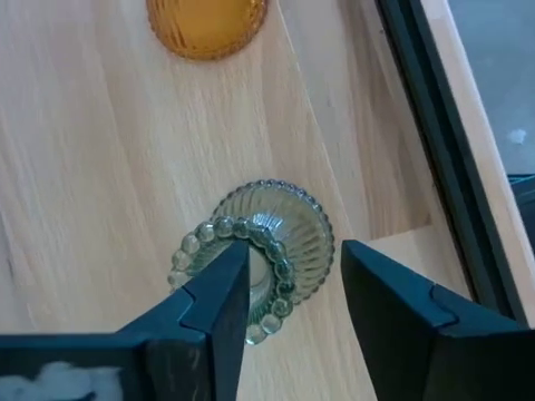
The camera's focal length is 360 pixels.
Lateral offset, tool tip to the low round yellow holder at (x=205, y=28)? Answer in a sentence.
The lateral shift required before the jaws line up with the low round yellow holder is 1.7 inches to the left.
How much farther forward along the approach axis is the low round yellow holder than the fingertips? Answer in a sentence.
The forward distance from the fingertips along the gripper's pointing direction to the low round yellow holder is 4.4 inches.
